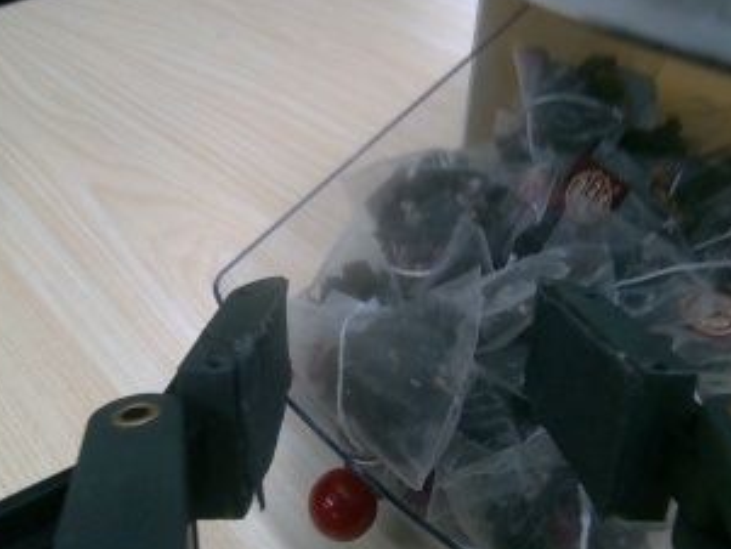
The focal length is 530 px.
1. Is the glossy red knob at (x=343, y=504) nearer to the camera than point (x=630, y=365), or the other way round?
point (x=630, y=365)
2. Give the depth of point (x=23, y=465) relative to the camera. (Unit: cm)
around 17.3 centimeters
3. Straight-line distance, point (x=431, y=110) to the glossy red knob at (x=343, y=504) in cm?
around 12.4 centimeters
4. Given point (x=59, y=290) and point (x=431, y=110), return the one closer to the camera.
point (x=431, y=110)
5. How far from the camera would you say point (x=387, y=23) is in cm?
around 38.9 centimeters
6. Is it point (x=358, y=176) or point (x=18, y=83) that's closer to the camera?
point (x=358, y=176)
